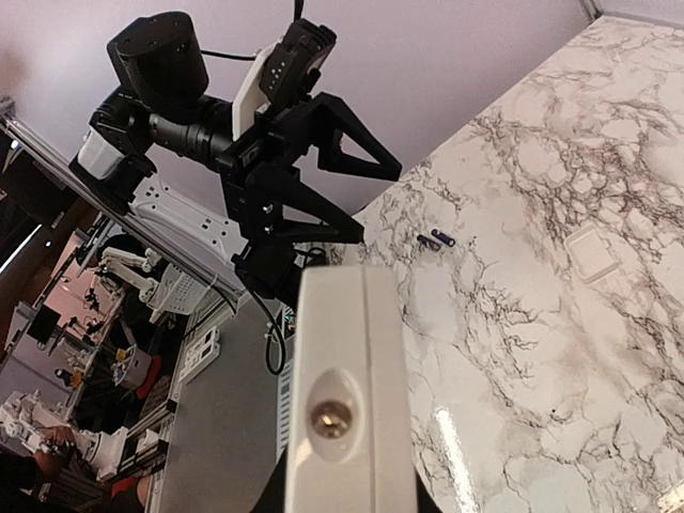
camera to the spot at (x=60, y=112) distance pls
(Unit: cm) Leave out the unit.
57

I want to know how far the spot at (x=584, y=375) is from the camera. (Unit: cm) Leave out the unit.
24

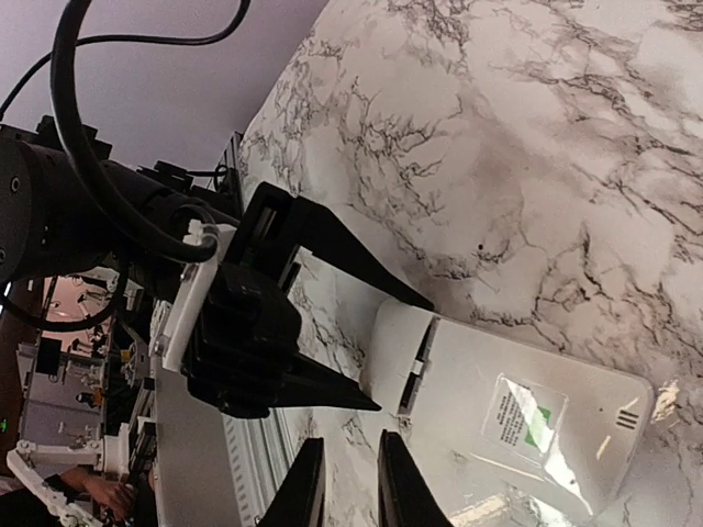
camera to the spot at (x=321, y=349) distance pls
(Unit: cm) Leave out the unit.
27

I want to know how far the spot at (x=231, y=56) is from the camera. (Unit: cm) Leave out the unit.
54

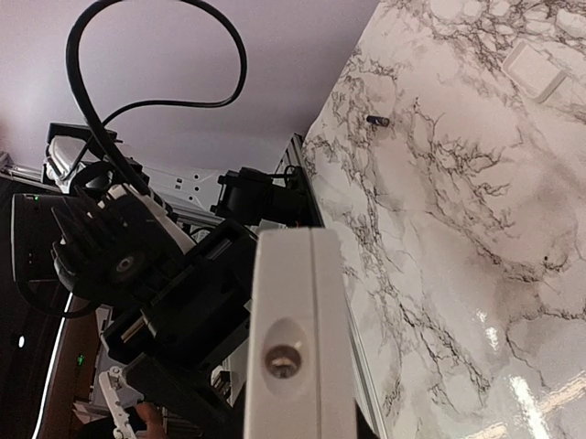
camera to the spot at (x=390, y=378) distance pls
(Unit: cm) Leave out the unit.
27

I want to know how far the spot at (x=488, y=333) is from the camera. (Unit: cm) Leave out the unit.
19

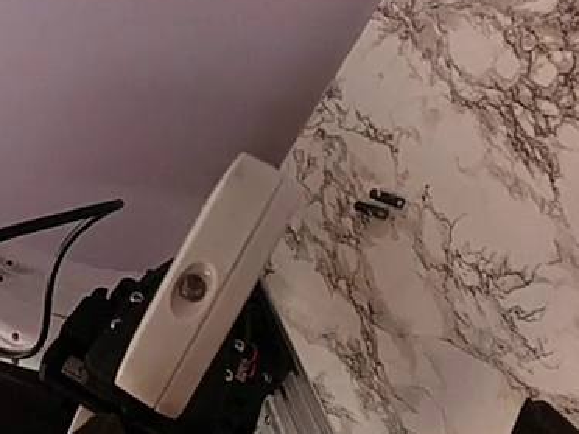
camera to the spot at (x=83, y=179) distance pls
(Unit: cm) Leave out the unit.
70

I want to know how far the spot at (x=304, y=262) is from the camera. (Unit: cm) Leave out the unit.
60

